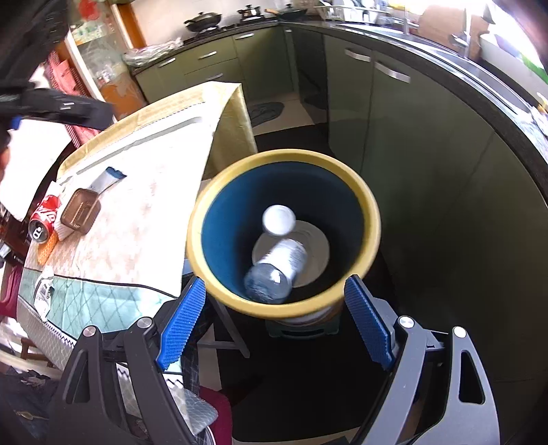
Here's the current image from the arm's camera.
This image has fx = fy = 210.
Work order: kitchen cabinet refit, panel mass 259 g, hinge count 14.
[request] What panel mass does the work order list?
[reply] The work order lists a panel mass of 259 g.
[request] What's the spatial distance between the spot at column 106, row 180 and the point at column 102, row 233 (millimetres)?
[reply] Roughly 99 mm in a straight line.
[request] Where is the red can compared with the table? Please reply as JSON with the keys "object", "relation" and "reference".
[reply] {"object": "red can", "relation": "on", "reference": "table"}
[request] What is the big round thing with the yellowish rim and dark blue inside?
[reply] It looks like a large round tub or bin, open at the top.
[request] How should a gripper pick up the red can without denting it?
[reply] Close the fingers gently around the middle of its sides and lift it straight up without squeezing hard.
